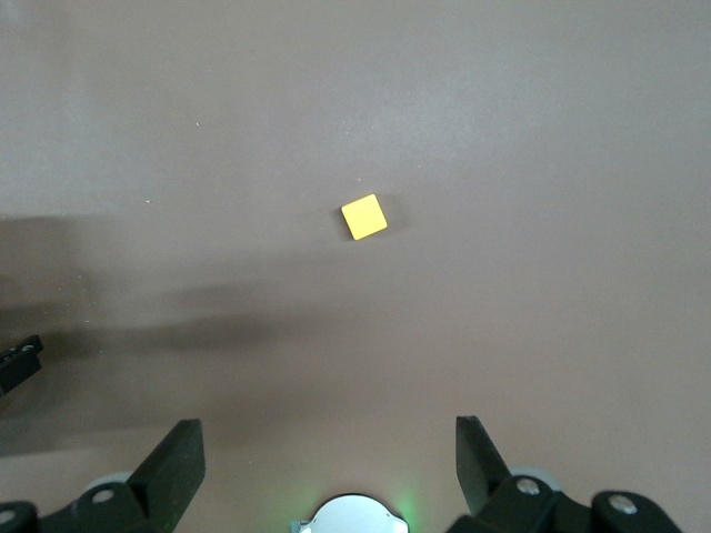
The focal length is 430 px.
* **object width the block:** 5.3 centimetres
